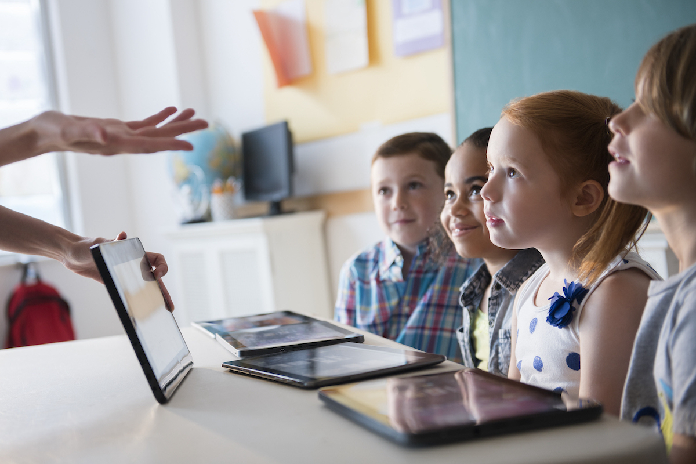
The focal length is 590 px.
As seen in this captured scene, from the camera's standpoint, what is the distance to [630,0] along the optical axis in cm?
167

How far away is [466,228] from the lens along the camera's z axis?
1.20 metres

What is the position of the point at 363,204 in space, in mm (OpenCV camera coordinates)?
(75, -135, 2896)

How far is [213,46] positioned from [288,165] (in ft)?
3.95

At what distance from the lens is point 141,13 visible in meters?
3.89

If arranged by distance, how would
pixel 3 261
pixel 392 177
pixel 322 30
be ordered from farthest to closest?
pixel 3 261 > pixel 322 30 > pixel 392 177

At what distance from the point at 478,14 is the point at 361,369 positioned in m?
1.73

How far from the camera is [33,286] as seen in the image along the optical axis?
3.62m

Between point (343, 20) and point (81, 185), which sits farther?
point (81, 185)

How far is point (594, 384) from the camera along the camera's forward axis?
71 centimetres

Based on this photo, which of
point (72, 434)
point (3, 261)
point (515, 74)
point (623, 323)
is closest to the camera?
point (72, 434)

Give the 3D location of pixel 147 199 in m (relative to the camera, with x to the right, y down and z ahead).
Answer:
(-1.41, -0.23, 4.13)

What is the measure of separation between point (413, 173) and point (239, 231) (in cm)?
159

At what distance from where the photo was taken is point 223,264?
3160 mm

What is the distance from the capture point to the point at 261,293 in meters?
2.99

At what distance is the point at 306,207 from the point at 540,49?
5.52 feet

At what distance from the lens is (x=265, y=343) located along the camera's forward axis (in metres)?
0.85

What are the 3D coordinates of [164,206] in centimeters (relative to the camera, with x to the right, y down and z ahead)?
(-125, -18, 402)

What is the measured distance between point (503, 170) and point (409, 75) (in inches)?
70.4

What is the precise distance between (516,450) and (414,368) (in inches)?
9.3

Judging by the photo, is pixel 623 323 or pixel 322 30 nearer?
pixel 623 323

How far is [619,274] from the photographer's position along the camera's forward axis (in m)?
0.77

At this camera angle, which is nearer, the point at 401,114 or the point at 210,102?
the point at 401,114
